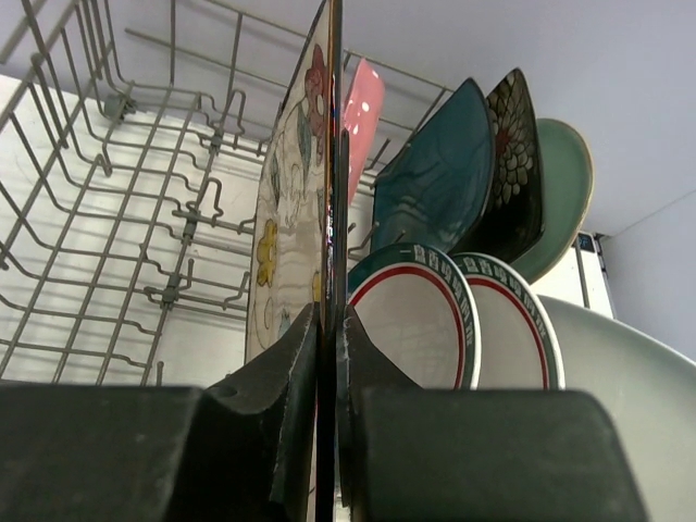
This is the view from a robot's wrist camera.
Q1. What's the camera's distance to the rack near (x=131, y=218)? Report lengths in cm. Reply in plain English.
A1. The estimated depth of the rack near (x=131, y=218) from the camera is 42.4 cm.

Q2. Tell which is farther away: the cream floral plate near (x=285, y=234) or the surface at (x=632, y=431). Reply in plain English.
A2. Comparing the surface at (x=632, y=431) and the cream floral plate near (x=285, y=234), the more distant object is the cream floral plate near (x=285, y=234).

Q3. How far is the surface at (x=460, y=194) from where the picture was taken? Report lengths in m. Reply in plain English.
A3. The surface at (x=460, y=194) lies at roughly 0.352 m from the camera.

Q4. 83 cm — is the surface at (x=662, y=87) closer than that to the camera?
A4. Yep

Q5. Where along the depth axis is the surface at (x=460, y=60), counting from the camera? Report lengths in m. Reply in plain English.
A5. The surface at (x=460, y=60) sits 0.437 m from the camera.

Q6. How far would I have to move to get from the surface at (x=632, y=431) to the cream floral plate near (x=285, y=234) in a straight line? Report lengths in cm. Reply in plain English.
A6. The distance of the surface at (x=632, y=431) from the cream floral plate near (x=285, y=234) is about 16.1 cm.

